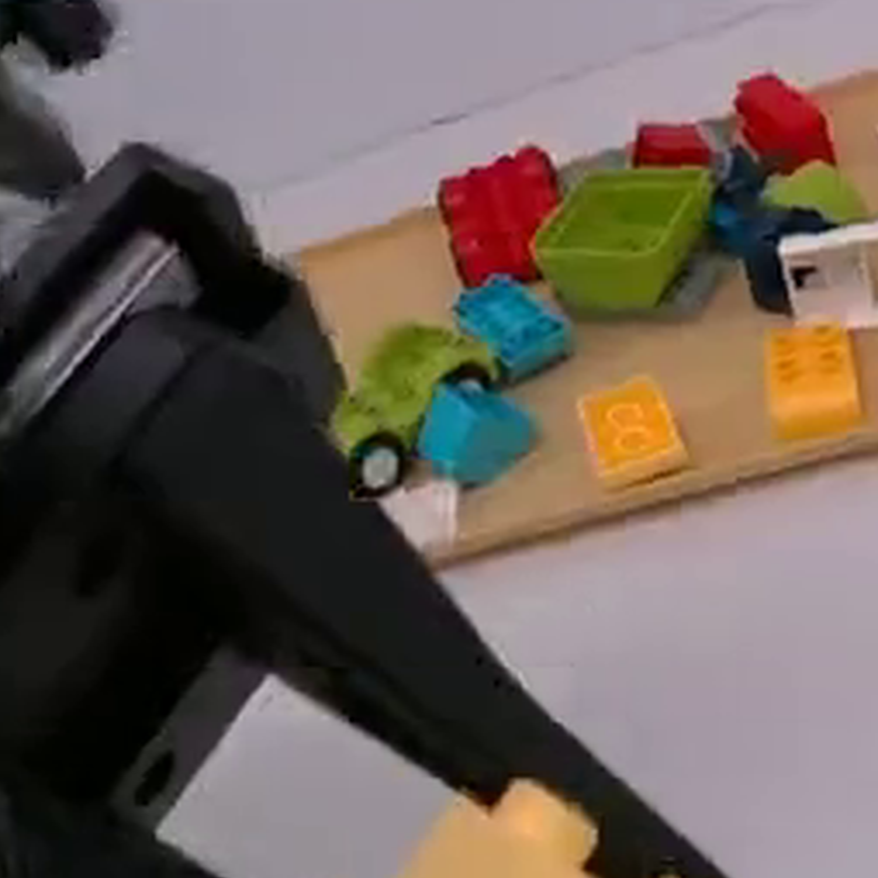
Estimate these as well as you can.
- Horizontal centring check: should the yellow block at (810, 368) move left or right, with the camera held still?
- Left.
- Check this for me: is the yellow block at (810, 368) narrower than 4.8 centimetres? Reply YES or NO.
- YES.
